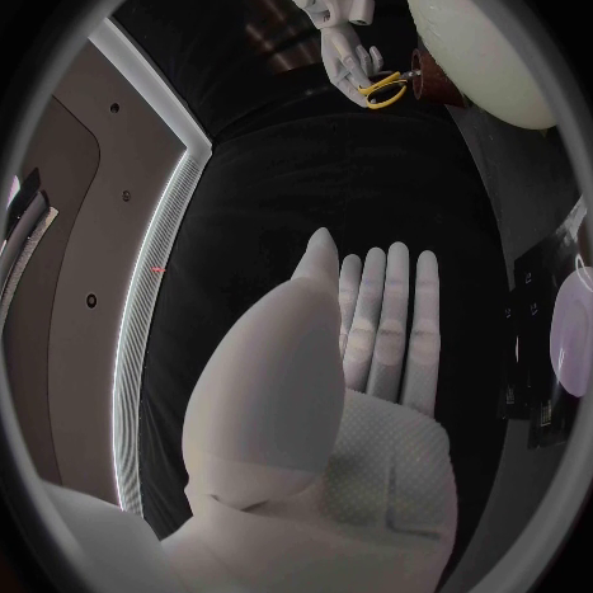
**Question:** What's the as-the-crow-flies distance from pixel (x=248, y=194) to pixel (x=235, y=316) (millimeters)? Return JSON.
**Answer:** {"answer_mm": 533}

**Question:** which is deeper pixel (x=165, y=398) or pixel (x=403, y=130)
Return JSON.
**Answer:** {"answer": "pixel (x=165, y=398)"}

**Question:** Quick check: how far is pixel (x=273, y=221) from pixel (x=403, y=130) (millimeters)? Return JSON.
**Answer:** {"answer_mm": 733}

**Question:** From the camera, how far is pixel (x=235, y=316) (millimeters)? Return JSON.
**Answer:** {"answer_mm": 675}

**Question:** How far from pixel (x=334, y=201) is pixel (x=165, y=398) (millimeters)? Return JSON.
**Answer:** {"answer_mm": 1190}

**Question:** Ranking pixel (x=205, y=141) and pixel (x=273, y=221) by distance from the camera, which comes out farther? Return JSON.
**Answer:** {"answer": "pixel (x=205, y=141)"}

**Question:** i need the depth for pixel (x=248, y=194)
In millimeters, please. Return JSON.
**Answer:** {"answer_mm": 846}

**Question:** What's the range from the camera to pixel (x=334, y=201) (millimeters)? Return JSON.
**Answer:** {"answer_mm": 627}

